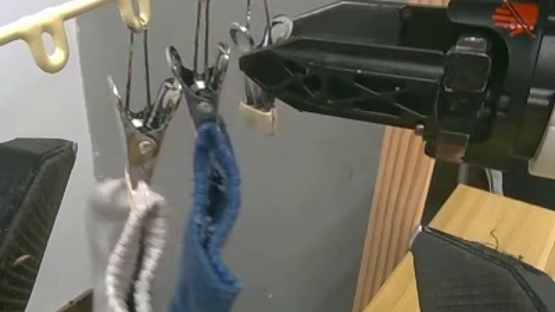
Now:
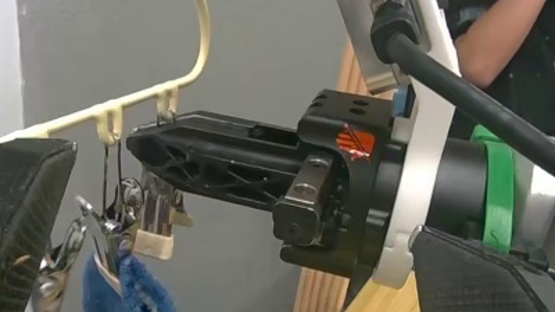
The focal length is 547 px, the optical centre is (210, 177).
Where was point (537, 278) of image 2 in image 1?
on the gripper
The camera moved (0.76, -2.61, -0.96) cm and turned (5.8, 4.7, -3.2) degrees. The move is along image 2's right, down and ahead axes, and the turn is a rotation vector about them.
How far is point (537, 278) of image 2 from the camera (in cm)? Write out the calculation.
Match in image 1: it moves with the camera, so can't triangulate
Estimated depth ≈ 8.0 cm
